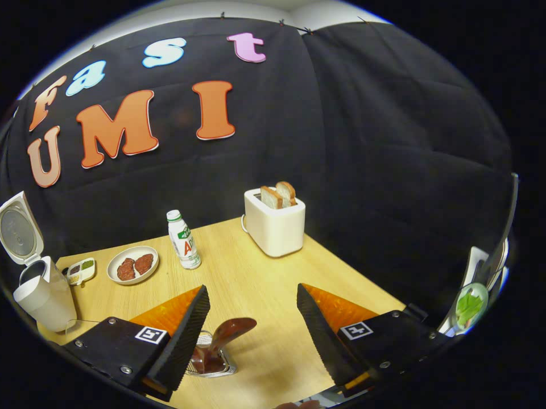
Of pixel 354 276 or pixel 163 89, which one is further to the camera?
pixel 163 89

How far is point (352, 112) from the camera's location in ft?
2.108

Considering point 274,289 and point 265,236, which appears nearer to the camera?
point 274,289

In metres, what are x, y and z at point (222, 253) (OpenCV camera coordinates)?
(-0.149, 0.169, 0.516)

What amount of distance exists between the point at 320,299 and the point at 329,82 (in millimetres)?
958

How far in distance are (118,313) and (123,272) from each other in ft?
0.584

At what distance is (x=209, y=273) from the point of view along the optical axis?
0.429 m

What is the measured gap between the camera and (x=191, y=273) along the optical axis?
426 mm

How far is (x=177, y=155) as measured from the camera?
23.67 inches

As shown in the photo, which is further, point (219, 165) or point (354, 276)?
point (219, 165)

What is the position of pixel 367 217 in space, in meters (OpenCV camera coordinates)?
(0.421, 0.061, 0.730)

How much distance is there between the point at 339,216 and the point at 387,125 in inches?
21.04

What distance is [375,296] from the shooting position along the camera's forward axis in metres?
0.314

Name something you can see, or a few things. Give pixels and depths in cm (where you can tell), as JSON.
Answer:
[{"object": "wire chopstick holder", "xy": [211, 364]}, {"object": "wooden spoon", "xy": [225, 334]}, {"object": "small white bottle", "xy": [183, 239], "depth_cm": 39.9}, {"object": "plate", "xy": [133, 264], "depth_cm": 43.4}]

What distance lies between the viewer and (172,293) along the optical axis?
1.137ft

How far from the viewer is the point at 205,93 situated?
0.548 meters

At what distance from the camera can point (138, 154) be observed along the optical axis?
52.2cm

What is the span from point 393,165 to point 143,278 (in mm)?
950
